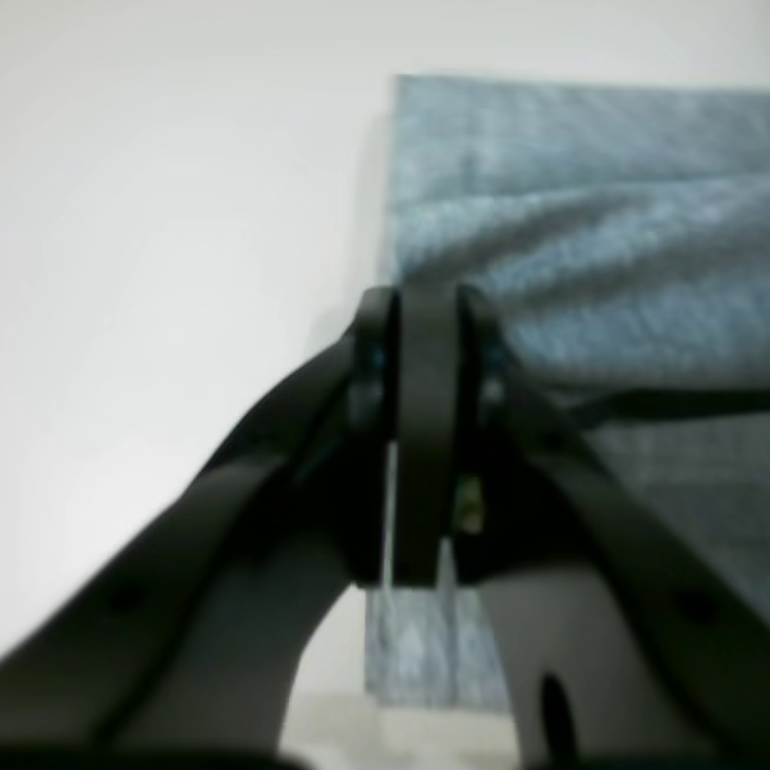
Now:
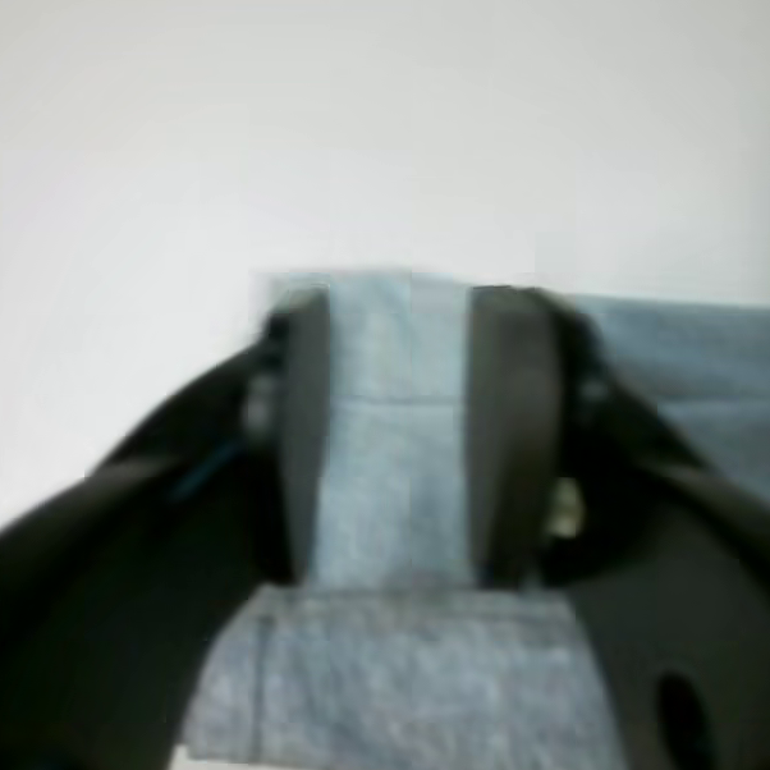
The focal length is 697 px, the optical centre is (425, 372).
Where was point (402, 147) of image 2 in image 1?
[173, 14]
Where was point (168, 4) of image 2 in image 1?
out of view
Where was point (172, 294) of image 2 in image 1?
out of view
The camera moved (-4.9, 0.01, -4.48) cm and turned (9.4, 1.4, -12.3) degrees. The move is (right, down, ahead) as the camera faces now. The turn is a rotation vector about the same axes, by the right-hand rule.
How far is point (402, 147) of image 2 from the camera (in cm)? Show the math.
In image 1: (173, 14)
Lens distortion: small
Without the rotation = (173, 14) rotated by (-9.4, -1.4, 12.3) degrees = (238, 103)
Shift in x = 238 - 402 = -164 px
Pixels from centre = 238 - 425 = -187 px
Depth = (focal length · move right - pixels from centre · move ahead) / shift = (697 · (-4.9) - (-187) · (-4.48)) / (-164) = (-3415.3 - 837.76) / (-164) = -4253.06 / (-164) = 25.9 cm
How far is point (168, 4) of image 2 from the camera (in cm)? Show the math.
In image 1: out of view, so can't triangulate
Estimated depth ≈ 26.4 cm
